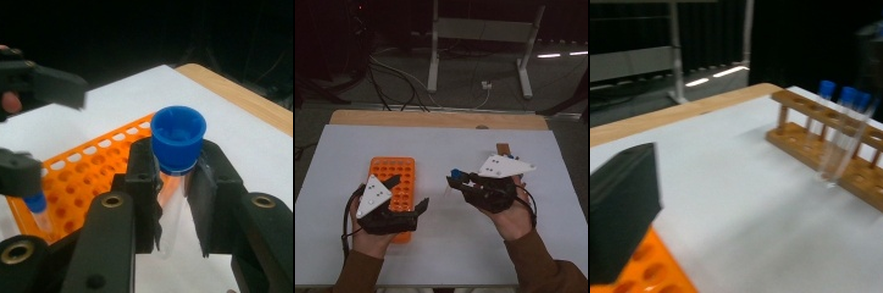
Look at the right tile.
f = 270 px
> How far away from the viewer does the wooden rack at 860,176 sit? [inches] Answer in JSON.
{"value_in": 14.3}
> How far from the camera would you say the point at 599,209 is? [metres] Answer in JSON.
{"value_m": 0.063}
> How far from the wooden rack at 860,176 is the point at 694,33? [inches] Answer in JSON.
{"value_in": 89.1}
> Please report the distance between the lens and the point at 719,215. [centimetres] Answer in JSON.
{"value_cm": 31.5}
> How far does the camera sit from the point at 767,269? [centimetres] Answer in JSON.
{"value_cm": 26.0}
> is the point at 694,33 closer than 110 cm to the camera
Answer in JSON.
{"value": false}
